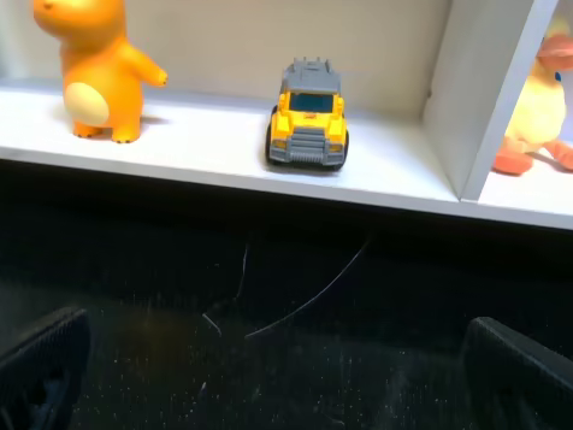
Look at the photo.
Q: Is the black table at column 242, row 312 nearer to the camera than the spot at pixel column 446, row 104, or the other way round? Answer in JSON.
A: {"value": "black table at column 242, row 312"}
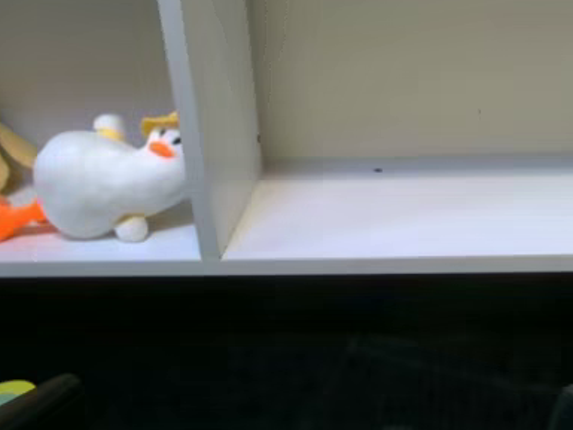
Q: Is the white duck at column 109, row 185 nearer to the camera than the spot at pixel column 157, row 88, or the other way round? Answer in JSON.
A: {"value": "white duck at column 109, row 185"}
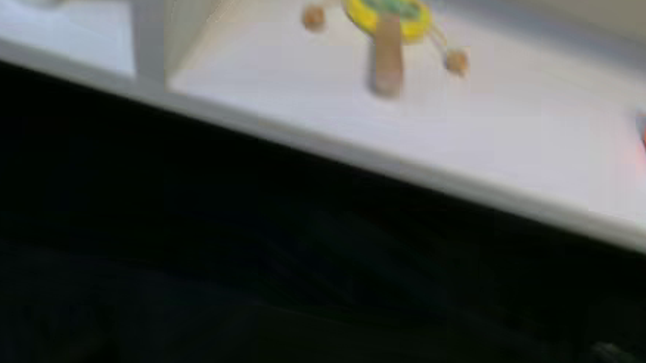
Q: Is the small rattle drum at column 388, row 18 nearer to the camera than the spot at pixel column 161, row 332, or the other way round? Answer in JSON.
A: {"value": "spot at pixel column 161, row 332"}
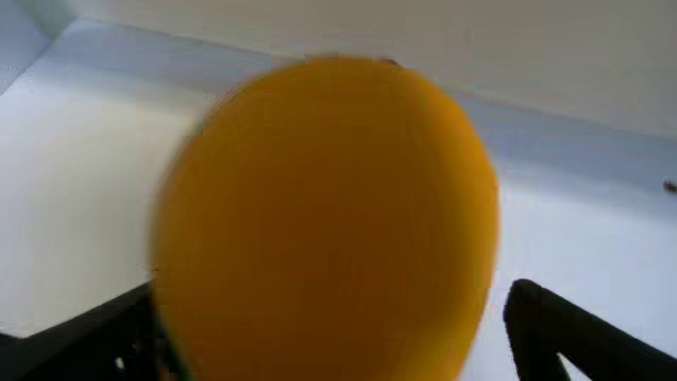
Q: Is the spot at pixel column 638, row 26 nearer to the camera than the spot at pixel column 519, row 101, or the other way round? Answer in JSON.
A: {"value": "spot at pixel column 638, row 26"}
